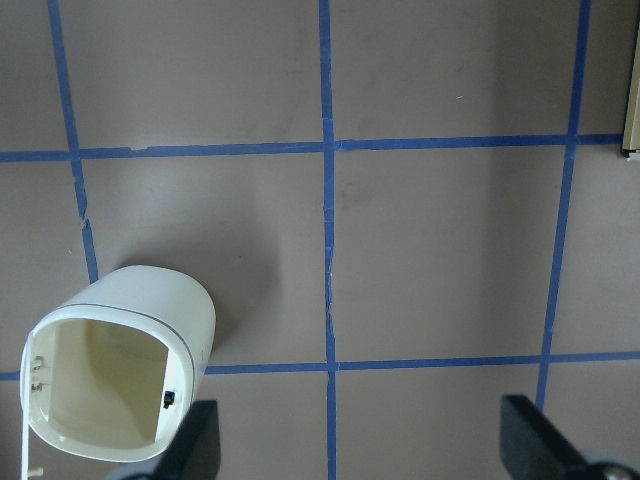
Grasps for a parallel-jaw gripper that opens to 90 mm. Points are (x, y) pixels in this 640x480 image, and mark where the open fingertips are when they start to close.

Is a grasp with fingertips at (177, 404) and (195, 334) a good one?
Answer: No

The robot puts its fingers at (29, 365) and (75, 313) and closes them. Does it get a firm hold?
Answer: No

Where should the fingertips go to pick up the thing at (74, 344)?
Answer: [[145, 357], [226, 383]]

